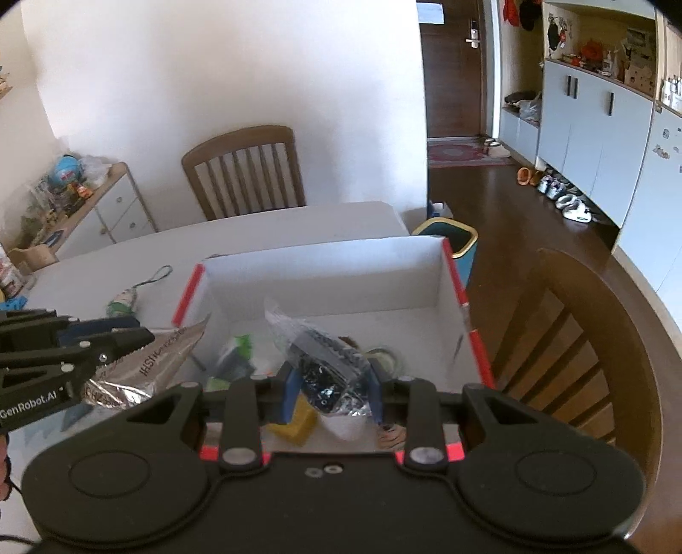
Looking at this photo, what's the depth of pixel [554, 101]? 149.6 centimeters.
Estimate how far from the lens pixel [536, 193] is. 191.7 centimeters.
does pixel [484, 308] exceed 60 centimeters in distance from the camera Yep.
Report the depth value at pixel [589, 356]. 97.5 centimeters.
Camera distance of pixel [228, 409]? 7.6 centimeters.
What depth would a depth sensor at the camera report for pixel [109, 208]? 101.9 centimeters.
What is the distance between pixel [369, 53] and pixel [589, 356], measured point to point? 146.5 centimeters.
